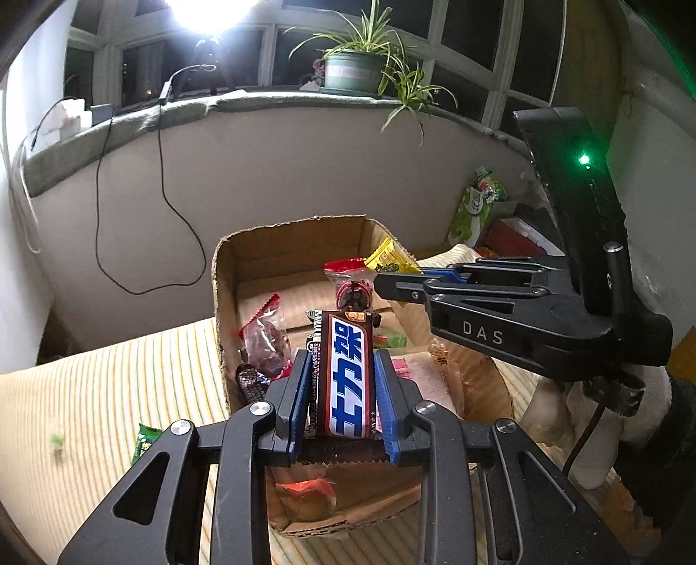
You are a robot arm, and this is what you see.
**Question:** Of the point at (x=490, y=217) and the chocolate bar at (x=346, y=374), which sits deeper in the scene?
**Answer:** That would be the point at (x=490, y=217).

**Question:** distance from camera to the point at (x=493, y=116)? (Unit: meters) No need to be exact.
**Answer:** Roughly 1.44 meters from the viewpoint.

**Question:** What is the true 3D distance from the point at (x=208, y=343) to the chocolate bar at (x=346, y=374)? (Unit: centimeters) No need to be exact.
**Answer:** That's roughly 18 centimeters.

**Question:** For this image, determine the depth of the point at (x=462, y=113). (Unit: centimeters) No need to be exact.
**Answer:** 138 centimeters or so.

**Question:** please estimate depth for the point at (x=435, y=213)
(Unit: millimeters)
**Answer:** Roughly 765 millimeters.

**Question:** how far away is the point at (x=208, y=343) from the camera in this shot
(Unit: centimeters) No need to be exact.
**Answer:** Depth: 23 centimeters.

